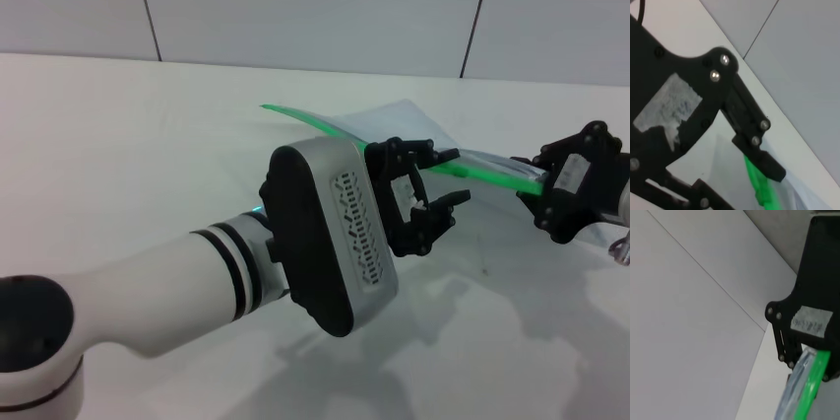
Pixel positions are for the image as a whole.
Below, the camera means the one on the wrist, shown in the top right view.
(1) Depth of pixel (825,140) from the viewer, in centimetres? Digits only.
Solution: 50.5
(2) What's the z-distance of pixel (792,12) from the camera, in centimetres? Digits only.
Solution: 50.3
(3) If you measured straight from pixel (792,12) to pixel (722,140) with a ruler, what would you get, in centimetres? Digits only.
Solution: 22.0
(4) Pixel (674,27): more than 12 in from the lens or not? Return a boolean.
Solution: true
